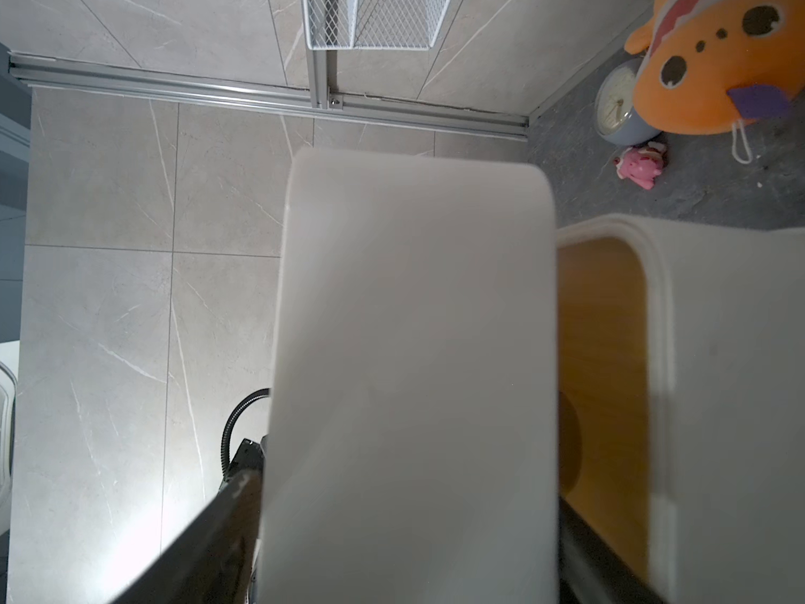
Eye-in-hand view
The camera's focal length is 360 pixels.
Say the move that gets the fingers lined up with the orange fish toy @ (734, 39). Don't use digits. right ten inches / up five inches
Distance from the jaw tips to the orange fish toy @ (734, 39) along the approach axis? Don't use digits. ten inches
